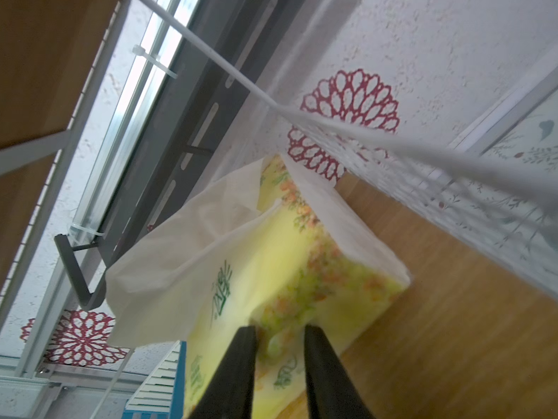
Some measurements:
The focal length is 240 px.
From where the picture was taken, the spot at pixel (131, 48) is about 25.6 cm away.
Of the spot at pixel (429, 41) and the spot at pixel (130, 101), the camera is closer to the spot at pixel (130, 101).
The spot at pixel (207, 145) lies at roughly 22.0 cm from the camera.
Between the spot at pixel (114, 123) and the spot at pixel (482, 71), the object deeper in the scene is the spot at pixel (482, 71).
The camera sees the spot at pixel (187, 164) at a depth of 23.9 cm.
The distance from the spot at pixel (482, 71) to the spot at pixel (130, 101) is 45.6 cm.
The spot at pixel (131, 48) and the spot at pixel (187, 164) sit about 14.1 cm from each other.
